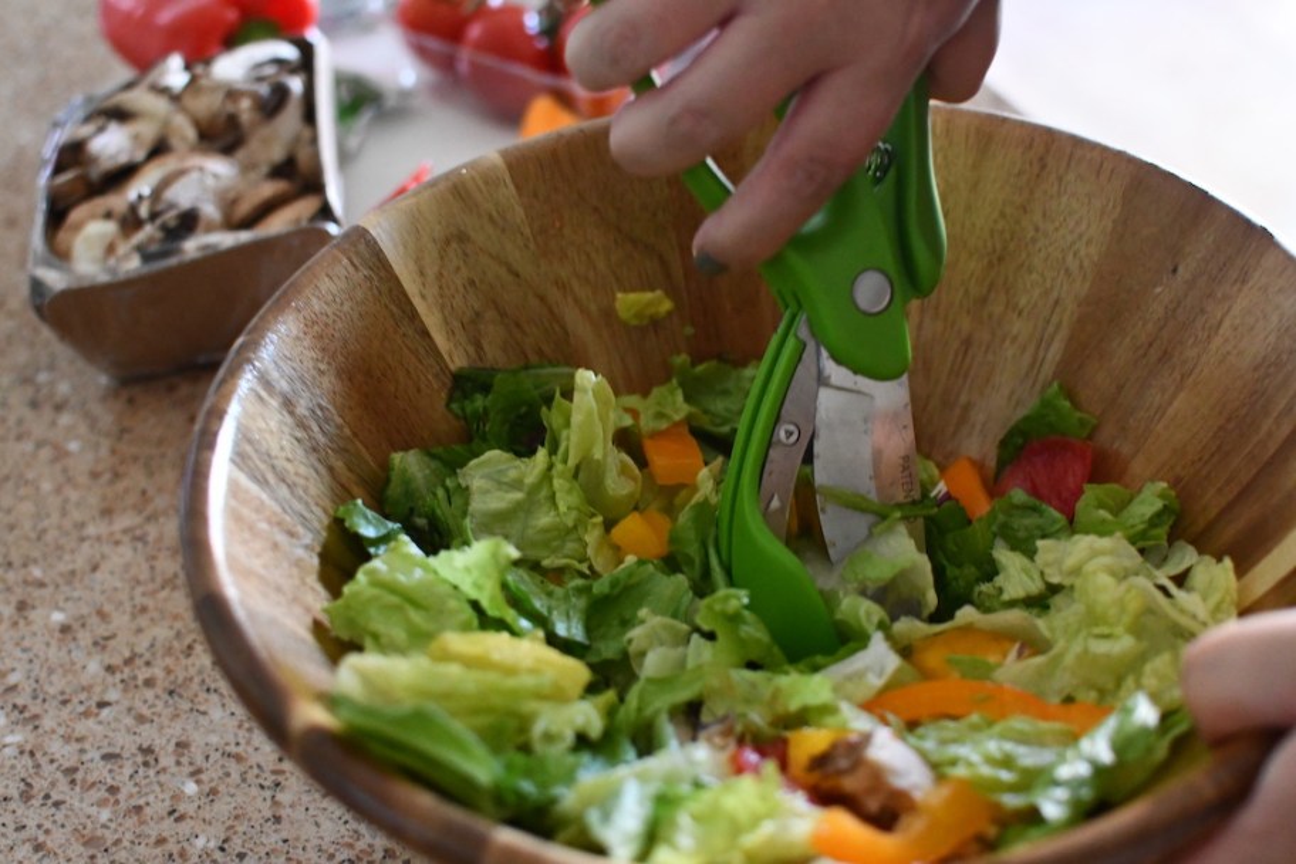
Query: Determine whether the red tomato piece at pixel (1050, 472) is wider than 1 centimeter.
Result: Yes.
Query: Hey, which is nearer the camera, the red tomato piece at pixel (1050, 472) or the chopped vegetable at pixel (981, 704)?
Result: The chopped vegetable.
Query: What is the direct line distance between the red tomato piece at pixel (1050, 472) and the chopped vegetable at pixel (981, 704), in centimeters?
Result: 11.2 centimeters.
